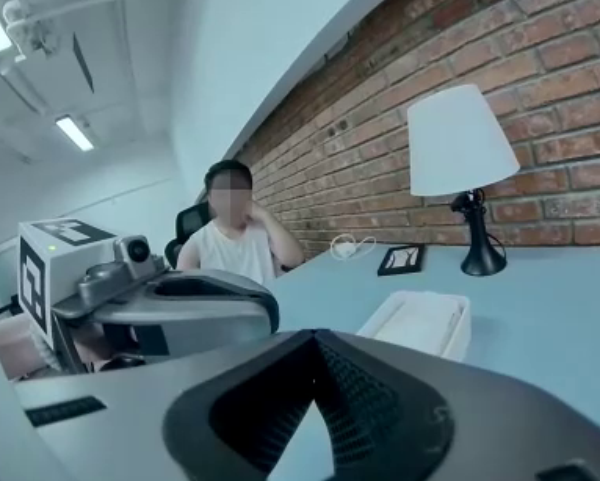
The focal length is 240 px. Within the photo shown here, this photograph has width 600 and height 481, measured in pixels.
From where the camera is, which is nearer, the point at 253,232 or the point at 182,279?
the point at 182,279

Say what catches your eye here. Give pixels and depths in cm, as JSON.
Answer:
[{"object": "container", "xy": [419, 321], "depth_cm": 31.3}]

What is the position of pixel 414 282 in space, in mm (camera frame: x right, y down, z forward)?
(258, 100, 502)

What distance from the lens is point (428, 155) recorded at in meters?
0.367

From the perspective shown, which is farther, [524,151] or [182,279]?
[524,151]

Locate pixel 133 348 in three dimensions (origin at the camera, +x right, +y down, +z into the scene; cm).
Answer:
(-9.2, 6.1, 11.3)

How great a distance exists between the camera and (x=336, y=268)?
2.494 ft

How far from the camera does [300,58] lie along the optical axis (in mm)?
618

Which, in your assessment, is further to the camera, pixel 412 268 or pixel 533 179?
pixel 412 268

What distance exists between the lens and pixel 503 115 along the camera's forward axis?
1.158ft

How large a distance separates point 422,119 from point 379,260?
43.1 centimetres

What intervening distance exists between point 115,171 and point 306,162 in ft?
14.962

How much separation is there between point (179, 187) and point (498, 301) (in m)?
4.977

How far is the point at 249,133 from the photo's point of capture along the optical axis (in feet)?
4.190

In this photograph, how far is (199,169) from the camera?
2500 mm

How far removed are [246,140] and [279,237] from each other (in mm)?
746

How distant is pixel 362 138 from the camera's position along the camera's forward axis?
708mm

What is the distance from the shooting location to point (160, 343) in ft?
0.368
